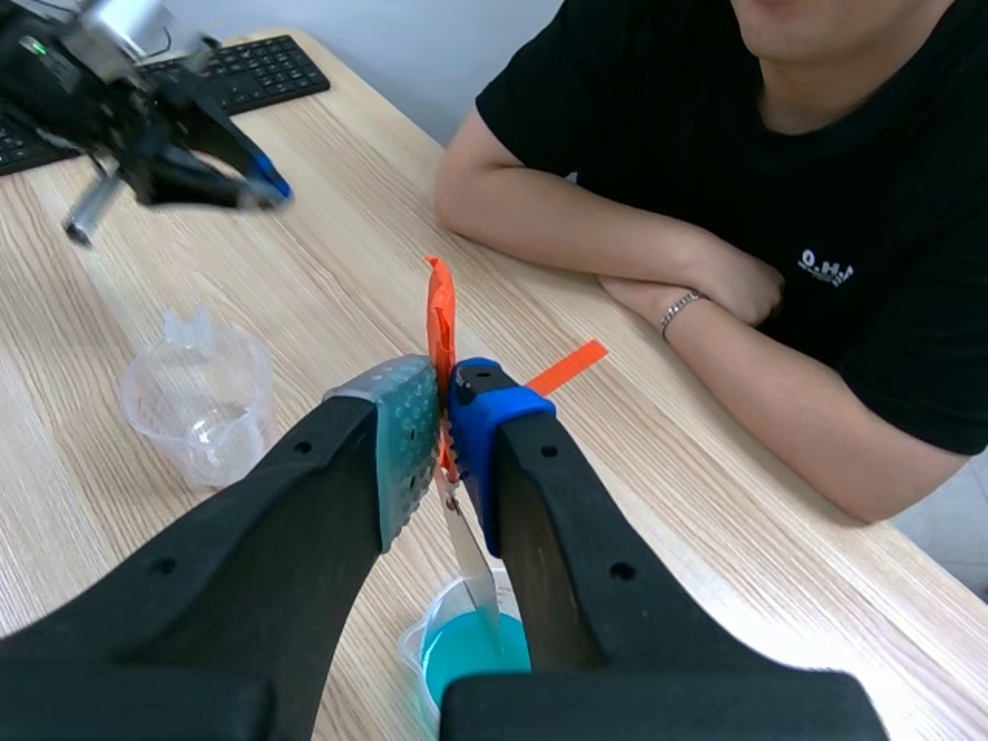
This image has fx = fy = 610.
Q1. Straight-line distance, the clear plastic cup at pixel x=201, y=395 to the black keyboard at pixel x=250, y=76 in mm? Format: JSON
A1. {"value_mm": 460}

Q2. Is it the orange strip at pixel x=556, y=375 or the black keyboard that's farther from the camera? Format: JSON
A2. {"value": "black keyboard"}

